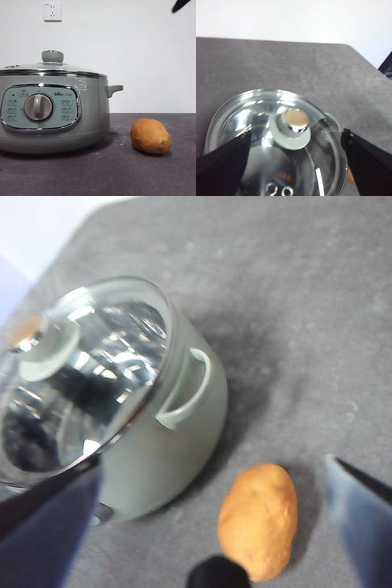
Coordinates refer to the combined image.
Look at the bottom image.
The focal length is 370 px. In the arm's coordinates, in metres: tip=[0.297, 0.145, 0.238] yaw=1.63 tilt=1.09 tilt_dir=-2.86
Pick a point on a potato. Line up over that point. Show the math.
Potato: pixel (259, 520)
Spot straight below the gripper: (321, 586)
Error right in the picture ≈ -0.032 m
Error up in the picture ≈ 0.040 m
Picture right, in the arm's axes = (cos(yaw), sin(yaw)) = (cos(1.63), sin(1.63)) = (-0.059, 0.998)
Picture up, in the arm's axes = (-sin(yaw), cos(yaw)) = (-0.998, -0.059)
Move = error right · picture right + error up · picture up = -0.032 · (-0.059, 0.998) + 0.040 · (-0.998, -0.059) = (-0.038, -0.034) m
New position = tip + move = (0.297, 0.145) + (-0.038, -0.034) = (0.259, 0.111) m
Length of the move = √((-0.038)² + (-0.034)²) = 0.051 m
Already lined up (within 0.02 m)? 0.051 ≥ 0.02, so no
